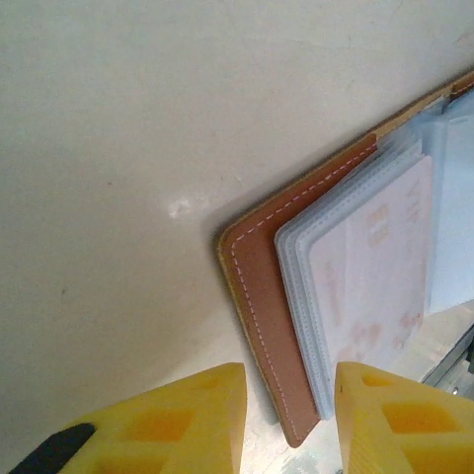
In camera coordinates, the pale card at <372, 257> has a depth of one hundred nineteen millimetres.
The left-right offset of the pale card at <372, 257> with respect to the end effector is twenty-five millimetres right.
